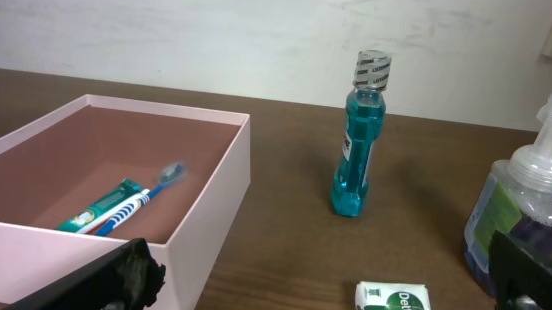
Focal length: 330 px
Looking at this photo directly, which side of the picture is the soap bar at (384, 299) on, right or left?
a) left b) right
b)
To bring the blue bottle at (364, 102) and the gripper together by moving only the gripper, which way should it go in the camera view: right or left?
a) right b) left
a)
